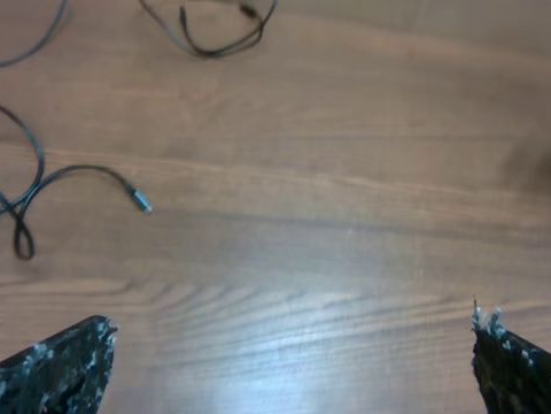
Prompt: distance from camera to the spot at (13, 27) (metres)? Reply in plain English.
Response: Roughly 0.563 m.

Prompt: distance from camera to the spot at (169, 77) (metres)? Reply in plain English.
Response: Roughly 0.553 m.

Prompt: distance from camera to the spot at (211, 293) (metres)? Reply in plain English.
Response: Roughly 0.396 m.

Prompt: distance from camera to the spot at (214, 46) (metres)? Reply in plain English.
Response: Roughly 0.603 m.

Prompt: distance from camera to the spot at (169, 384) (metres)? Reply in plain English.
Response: Roughly 0.347 m.

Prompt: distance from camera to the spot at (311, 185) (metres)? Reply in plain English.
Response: Roughly 0.486 m.

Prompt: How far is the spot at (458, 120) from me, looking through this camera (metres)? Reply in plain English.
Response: The camera is 0.596 m from the spot at (458, 120).

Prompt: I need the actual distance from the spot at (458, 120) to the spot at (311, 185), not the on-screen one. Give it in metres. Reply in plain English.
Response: About 0.301 m, straight-line.

